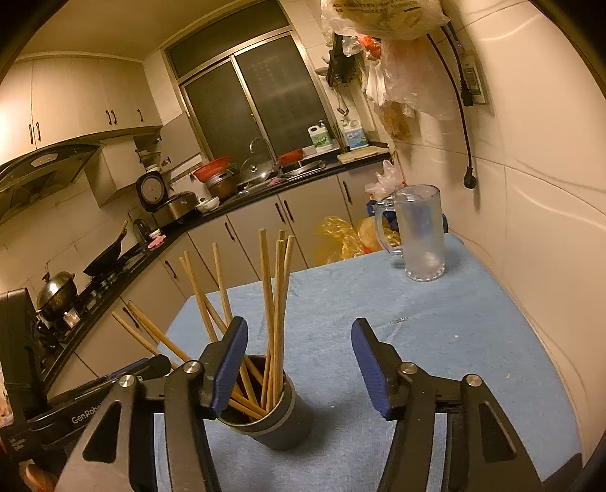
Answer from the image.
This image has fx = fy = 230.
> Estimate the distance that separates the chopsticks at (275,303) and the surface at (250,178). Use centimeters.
186.1 centimeters
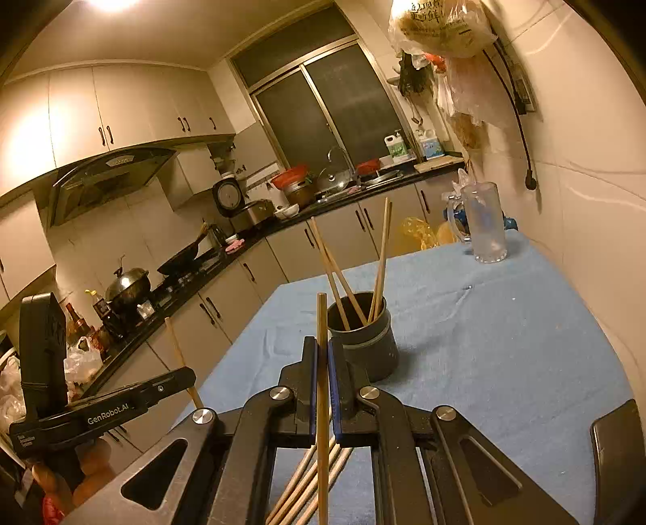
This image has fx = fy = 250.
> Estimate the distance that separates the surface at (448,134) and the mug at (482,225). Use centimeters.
117.7 centimeters
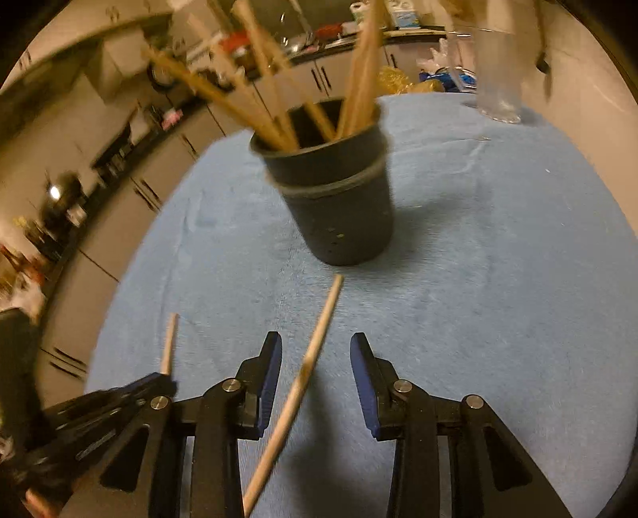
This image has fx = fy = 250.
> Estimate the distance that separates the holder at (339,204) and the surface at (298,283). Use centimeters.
7.9 centimeters
